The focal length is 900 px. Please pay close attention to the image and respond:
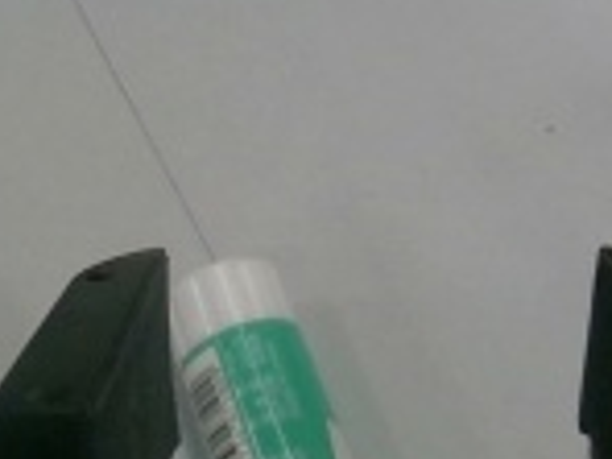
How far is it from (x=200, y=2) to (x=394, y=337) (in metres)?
0.109

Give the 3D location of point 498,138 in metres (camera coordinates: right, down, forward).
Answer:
(0.046, -0.022, 0.218)

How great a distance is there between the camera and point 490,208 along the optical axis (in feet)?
0.681

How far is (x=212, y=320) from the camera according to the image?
0.167 meters

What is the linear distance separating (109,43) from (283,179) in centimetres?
6.3

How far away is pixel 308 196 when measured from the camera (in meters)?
0.210

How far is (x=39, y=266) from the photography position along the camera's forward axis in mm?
202

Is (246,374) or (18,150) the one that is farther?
(18,150)

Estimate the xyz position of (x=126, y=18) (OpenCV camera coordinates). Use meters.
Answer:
(-0.048, -0.056, 0.240)

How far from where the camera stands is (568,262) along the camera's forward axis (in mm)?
200

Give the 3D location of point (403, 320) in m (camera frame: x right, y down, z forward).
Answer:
(0.021, 0.020, 0.194)

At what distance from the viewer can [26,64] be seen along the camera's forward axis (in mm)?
233

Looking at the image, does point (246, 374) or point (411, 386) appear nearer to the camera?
point (246, 374)

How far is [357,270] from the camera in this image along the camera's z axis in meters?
0.200

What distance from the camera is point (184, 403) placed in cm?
18.4

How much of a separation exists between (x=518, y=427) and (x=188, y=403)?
0.221 feet

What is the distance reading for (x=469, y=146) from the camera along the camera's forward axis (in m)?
0.217

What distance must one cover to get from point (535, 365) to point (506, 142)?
5.8 cm

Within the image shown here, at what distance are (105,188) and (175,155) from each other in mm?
18

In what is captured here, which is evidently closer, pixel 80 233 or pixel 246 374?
pixel 246 374

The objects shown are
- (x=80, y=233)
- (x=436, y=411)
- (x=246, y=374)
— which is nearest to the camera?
(x=246, y=374)

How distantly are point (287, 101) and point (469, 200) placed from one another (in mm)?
52

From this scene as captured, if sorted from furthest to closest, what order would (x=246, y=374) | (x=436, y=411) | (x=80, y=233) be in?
1. (x=80, y=233)
2. (x=436, y=411)
3. (x=246, y=374)
